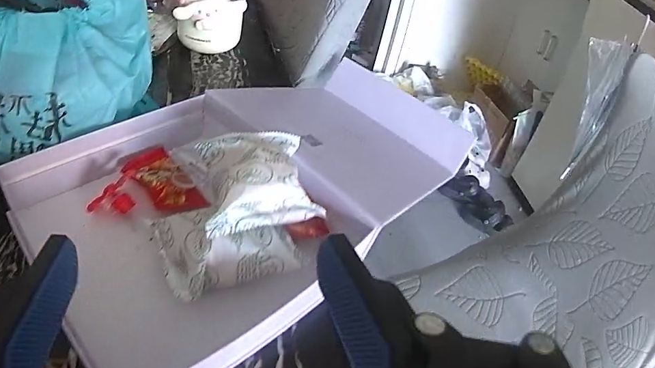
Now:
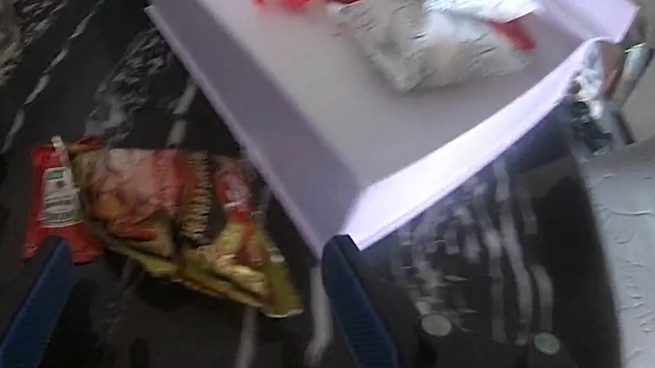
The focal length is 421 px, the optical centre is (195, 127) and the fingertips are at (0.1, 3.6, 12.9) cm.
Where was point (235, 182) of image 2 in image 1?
out of view
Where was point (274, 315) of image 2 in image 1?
out of view
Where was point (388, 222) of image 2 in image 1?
out of view
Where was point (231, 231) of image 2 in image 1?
out of view
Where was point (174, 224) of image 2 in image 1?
out of view
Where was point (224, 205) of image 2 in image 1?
out of view
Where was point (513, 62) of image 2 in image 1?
[293, 262]
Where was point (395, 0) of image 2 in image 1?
[192, 220]
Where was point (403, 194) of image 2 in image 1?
out of view
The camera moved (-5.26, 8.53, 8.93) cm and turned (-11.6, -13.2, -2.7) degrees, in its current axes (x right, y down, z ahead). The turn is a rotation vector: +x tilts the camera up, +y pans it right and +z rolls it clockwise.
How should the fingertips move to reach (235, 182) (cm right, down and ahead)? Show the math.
Same point in image 1: out of view, so can't triangulate
Estimated depth ≈ 16.3 cm
Right of the camera = (x − centre x) × depth / focal length = (235 − 195) × 16.3 / 421 = 1.5 cm
Down from the camera = (y − centre y) × depth / focal length = (182 − 127) × 16.3 / 421 = 2.1 cm
Offset = (right, down, depth) − fingertips = (1.5, 2.1, 16.3) − (0.1, 3.6, 12.9) = (1.4, -1.5, 3.4) cm
Between the fingers? no
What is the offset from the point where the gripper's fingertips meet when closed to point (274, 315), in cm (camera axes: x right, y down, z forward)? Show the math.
Same point in image 1: out of view, so can't triangulate
Estimated depth ≈ 13.5 cm
Right of the camera ≈ 2.8 cm
Down from the camera ≈ 6.6 cm
Offset = (right, down, depth) − fingertips = (2.8, 6.6, 13.5) − (0.1, 3.6, 12.9) = (2.7, 3.0, 0.6) cm
Between the fingers? no
